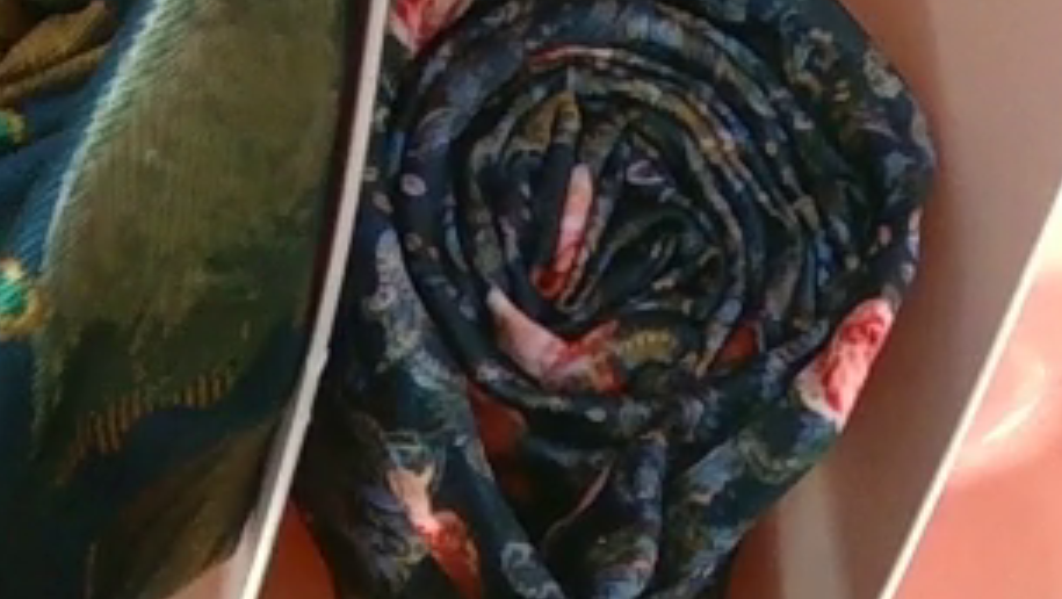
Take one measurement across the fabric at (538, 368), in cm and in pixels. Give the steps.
Physical size ≈ 4.4 cm
Endpoints: (337, 329), (836, 428)
Apparent size = √((836 − 337)² + (428 − 329)²) = 509 px
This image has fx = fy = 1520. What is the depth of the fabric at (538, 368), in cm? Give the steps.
Depth = focal length × physical size ÷ apparent size = 1520 × 4.4 ÷ 509 = 13.1 cm
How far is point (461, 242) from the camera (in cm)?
13.2
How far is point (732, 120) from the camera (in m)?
0.138
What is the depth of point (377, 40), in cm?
10.5
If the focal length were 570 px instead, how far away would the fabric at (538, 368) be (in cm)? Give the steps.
Depth = focal length × physical size ÷ apparent size = 570 × 4.4 ÷ 509 = 4.9 cm
